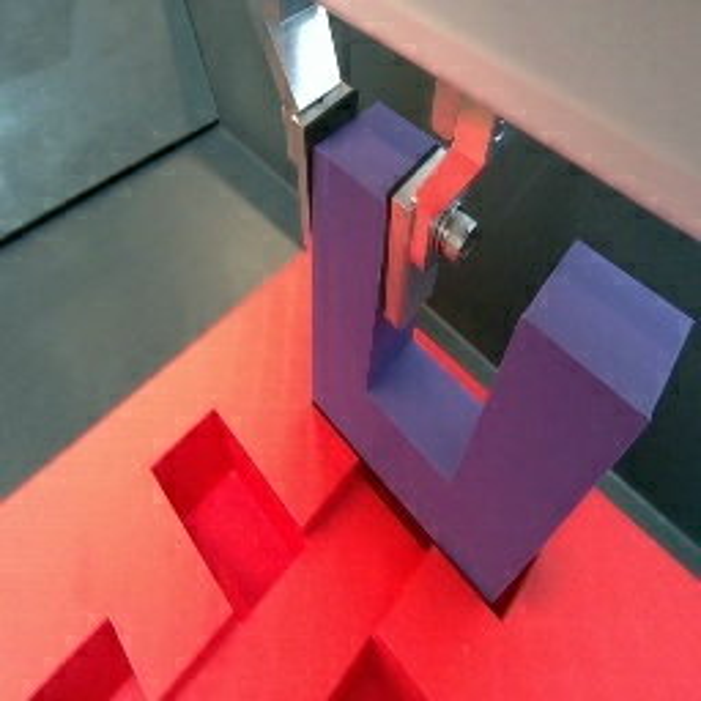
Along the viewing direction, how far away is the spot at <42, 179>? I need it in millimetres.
About 347 mm.

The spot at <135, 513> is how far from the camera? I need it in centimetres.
About 17.5 cm.

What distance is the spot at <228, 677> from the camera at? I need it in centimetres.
About 15.4 cm.

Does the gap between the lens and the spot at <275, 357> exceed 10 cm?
Yes.

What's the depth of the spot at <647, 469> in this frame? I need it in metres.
About 0.232 m.

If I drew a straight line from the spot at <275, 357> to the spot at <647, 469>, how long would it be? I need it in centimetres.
About 20.7 cm.

